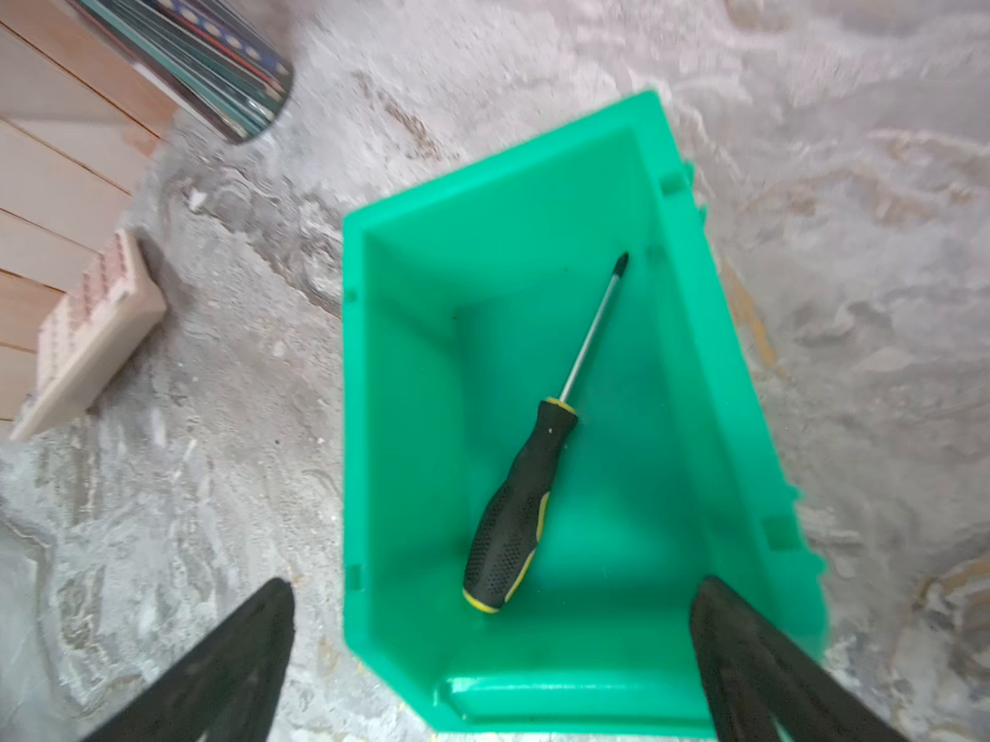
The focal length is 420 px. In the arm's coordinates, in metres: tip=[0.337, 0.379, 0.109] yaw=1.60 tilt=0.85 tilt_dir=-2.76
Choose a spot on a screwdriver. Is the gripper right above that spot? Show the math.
Screwdriver: at (520, 507)
Spot straight below the gripper: (581, 563)
Gap right in the picture ≈ -0.019 m
Gap up in the picture ≈ 0.021 m
Picture right, in the arm's axes = (cos(yaw), sin(yaw)) = (cos(1.60), sin(1.60)) = (-0.029, 1.000)
Picture up, in the arm's axes = (-sin(yaw), cos(yaw)) = (-1.000, -0.029)
Move = gap right × picture right + gap up × picture up = -0.019 × (-0.029, 1.000) + 0.021 × (-1.000, -0.029) = (-0.020, -0.020) m
Target = tip + move = (0.337, 0.379) + (-0.020, -0.020) = (0.317, 0.359) m
Length of the move = √((-0.020)² + (-0.020)²) = 0.028 m
Lined up (within 0.02 m)? 0.028 ≥ 0.02, so no
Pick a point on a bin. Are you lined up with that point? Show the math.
Bin: at (400, 418)
Spot straight below the gripper: (581, 563)
Gap right in the picture ≈ -0.057 m
Gap up in the picture ≈ 0.052 m
Picture right, in the arm's axes = (cos(yaw), sin(yaw)) = (cos(1.60), sin(1.60)) = (-0.029, 1.000)
Picture up, in the arm's axes = (-sin(yaw), cos(yaw)) = (-1.000, -0.029)
Move = gap right × picture right + gap up × picture up = -0.057 × (-0.029, 1.000) + 0.052 × (-1.000, -0.029) = (-0.050, -0.059) m
Target = tip + move = (0.337, 0.379) + (-0.050, -0.059) = (0.287, 0.320) m
Length of the move = √((-0.050)² + (-0.059)²) = 0.077 m
Lined up (within 0.02 m)? 0.077 ≥ 0.02, so no
